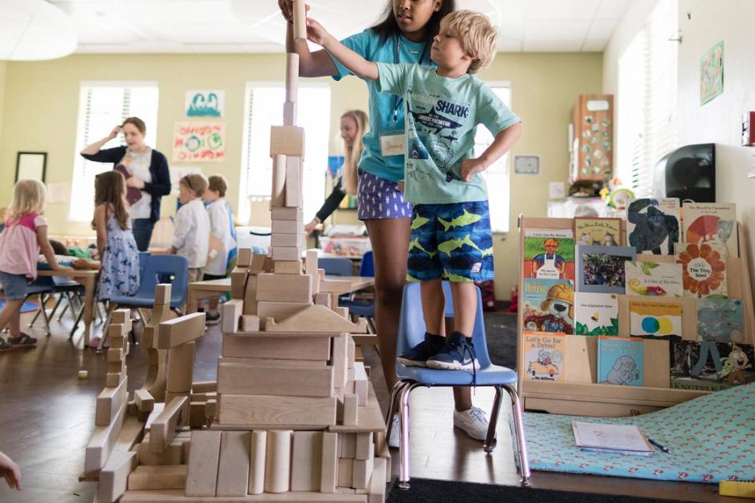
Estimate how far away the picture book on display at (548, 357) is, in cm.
246.3
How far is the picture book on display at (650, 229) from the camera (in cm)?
252.0
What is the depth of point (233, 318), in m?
1.261
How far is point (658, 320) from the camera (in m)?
2.438
